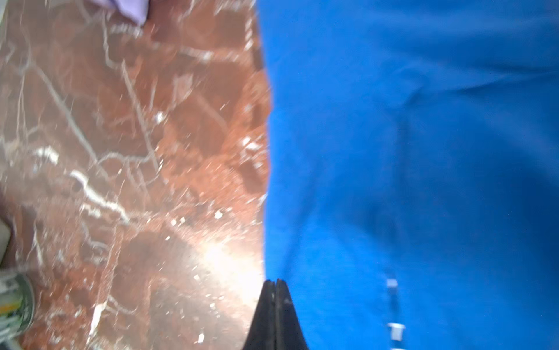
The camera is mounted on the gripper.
deeper of point (215, 265) and point (405, 258): point (215, 265)
deeper of point (171, 67) and point (327, 313): point (171, 67)
deeper of point (112, 123) and point (452, 204): point (112, 123)
